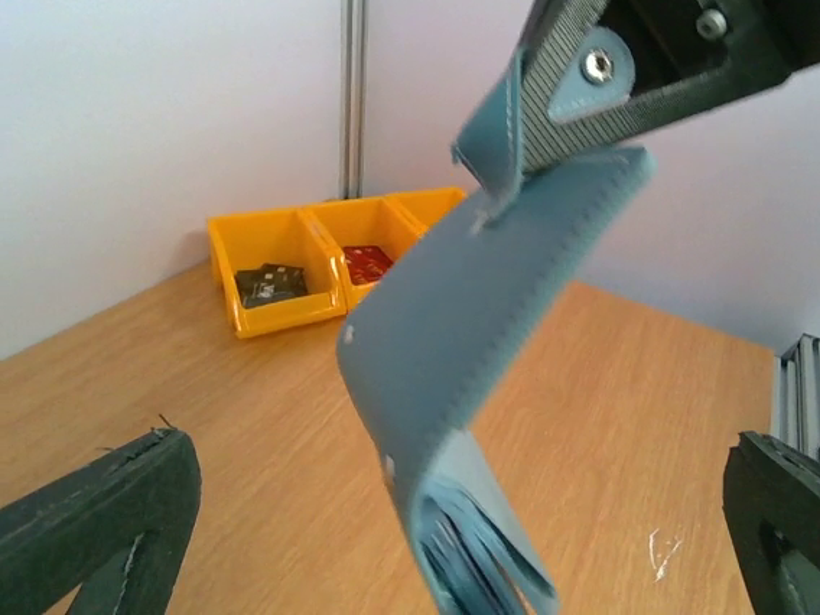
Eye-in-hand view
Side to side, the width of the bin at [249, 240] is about 122mm.
